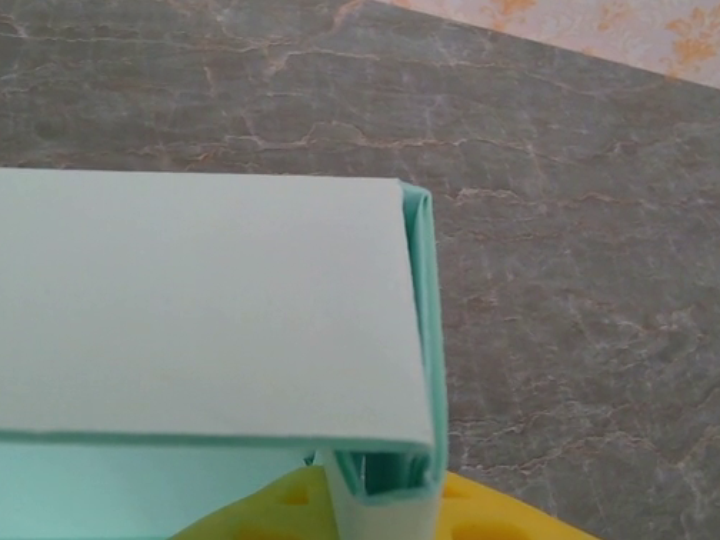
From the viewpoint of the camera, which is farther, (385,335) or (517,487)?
(517,487)

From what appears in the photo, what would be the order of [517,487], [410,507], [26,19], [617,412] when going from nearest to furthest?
[410,507]
[517,487]
[617,412]
[26,19]

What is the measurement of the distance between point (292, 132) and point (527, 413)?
0.651 feet

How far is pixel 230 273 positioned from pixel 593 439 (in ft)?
0.81

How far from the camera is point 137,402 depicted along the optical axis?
0.06 m

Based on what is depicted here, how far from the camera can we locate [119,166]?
0.947 feet

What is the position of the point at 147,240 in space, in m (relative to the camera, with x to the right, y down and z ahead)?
(-0.028, -0.004, 0.074)

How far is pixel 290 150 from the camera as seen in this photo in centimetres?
31.4

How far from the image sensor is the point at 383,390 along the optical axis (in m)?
0.06

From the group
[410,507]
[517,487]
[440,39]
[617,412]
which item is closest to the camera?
[410,507]

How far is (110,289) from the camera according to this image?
2.66 inches

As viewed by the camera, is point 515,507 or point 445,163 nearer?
point 515,507

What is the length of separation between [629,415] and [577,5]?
28.1 cm

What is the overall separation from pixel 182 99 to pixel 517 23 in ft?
0.80

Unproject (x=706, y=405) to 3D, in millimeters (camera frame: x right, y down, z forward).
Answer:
(185, 72, 287)

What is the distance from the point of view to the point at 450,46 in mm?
384

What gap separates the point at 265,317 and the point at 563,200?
0.30 metres

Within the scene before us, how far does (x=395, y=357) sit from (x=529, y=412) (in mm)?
225

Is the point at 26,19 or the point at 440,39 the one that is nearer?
the point at 26,19

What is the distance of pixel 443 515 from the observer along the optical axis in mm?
71

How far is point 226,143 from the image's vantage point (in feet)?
1.01

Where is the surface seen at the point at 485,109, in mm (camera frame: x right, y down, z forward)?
(81, -104, 361)

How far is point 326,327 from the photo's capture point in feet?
0.22
